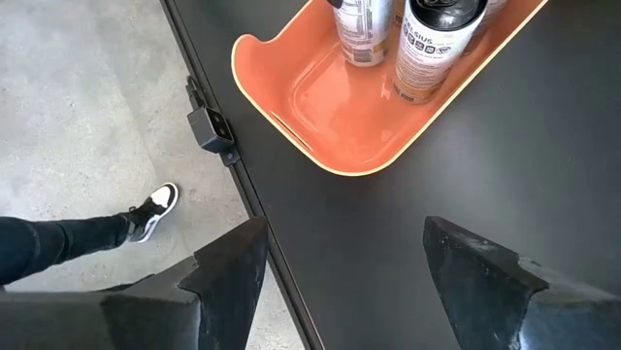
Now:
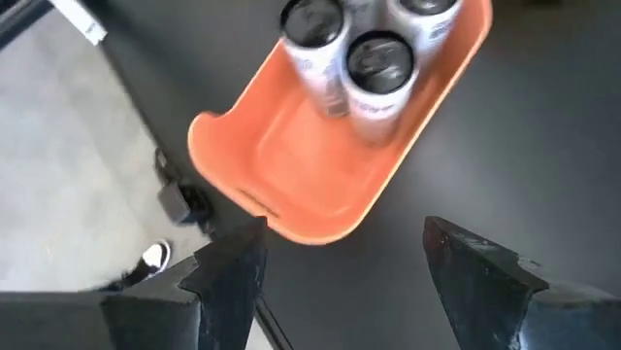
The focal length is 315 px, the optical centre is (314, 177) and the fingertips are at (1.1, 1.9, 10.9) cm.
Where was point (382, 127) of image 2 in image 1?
[431, 75]
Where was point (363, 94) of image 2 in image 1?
[424, 27]
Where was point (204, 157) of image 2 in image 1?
[243, 77]
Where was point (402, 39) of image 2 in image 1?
out of view
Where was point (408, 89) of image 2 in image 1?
[469, 35]
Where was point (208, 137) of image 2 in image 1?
[249, 59]
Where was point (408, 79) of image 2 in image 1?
[474, 18]
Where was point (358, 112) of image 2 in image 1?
[410, 51]
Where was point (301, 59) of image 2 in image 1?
out of view
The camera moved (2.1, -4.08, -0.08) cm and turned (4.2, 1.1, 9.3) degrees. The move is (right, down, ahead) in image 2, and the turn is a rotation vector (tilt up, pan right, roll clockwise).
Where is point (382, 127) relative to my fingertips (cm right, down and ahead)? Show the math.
In image 1: (431, 75)
Lens distortion: small
Without the rotation = (431, 75) rotated by (-4.2, -1.1, -9.3) degrees = (406, 84)
Shift in y = 84 − 127 = -43 px
Pixels from centre = 84 − 177 = -93 px
Depth = (focal length × move down − pixels from centre × move ahead) / shift = (315 × (-4.08) − (-93) × (-0.08)) / (-43) = (-1285.2 − 7.44) / (-43) = -1292.64 / (-43) = 30.1 cm
Right of the camera = (x − centre x) × depth / focal length = (382 − 314) × 30.1 / 315 = 6.5 cm
Down from the camera = (y − centre y) × depth / focal length = (127 − 177) × 30.1 / 315 = -4.8 cm
From the fingertips = (right, down, depth) − fingertips = (6.5, -4.8, 30.1) − (1.1, 1.9, 10.9) = (5.4, -6.7, 19.2) cm
Between the fingers? no
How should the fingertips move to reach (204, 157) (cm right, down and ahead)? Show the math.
In image 1: (243, 77)
Lens distortion: small
Without the rotation = (243, 77) rotated by (-4.2, -1.1, -9.3) degrees = (225, 114)
Shift in y = 114 − 157 = -43 px
Pixels from centre = 114 − 177 = -63 px
Depth = (focal length × move down − pixels from centre × move ahead) / shift = (315 × (-4.08) − (-63) × (-0.08)) / (-43) = (-1285.2 − 5.04) / (-43) = -1290.24 / (-43) = 30.0 cm
Right of the camera = (x − centre x) × depth / focal length = (204 − 314) × 30.0 / 315 = -10.5 cm
Down from the camera = (y − centre y) × depth / focal length = (157 − 177) × 30.0 / 315 = -1.9 cm
From the fingertips = (right, down, depth) − fingertips = (-10.5, -1.9, 30.0) − (1.1, 1.9, 10.9) = (-11.6, -3.8, 19.1) cm
Between the fingers? no
